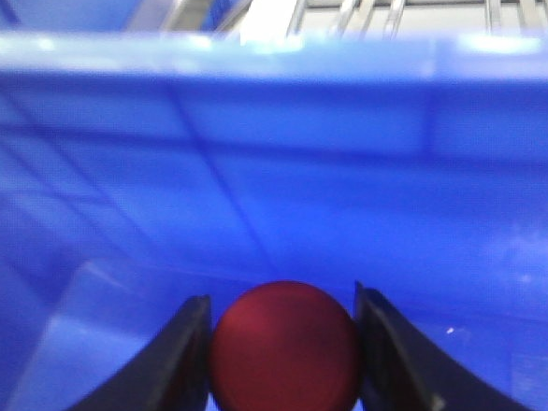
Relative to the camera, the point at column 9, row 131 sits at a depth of 6.2 in.
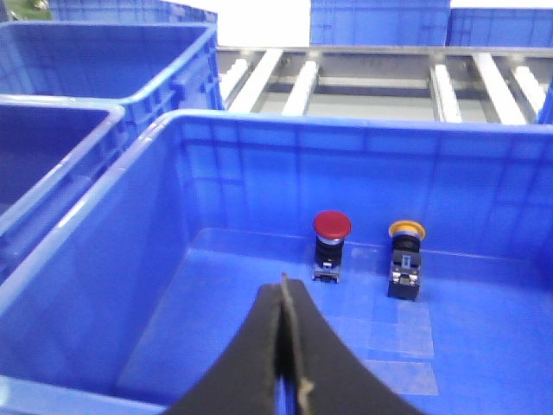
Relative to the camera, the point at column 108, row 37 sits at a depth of 28.8 in.
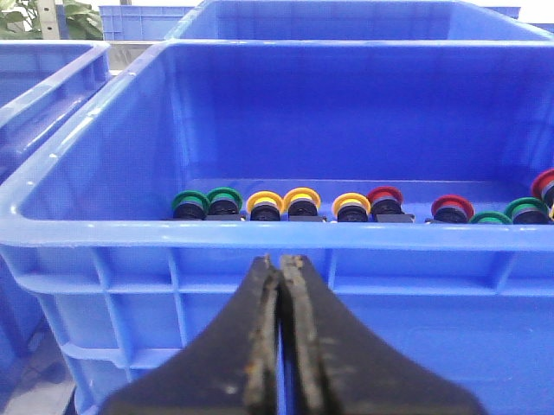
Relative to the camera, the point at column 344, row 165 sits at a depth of 19.3 in.
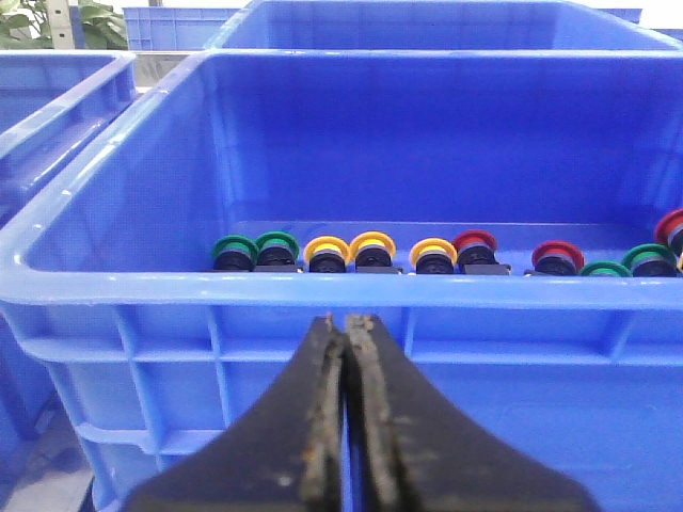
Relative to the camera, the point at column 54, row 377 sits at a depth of 7.4 in.
